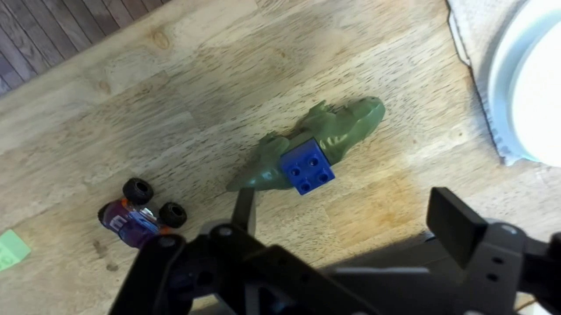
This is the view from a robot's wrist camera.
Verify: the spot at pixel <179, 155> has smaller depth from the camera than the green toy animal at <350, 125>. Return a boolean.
false
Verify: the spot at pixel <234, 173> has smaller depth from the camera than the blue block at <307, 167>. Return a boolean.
false
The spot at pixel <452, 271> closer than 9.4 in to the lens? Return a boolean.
false
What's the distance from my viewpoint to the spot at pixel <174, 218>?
321 mm
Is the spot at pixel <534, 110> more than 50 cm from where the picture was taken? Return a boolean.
false
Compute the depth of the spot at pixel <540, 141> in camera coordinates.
306 mm
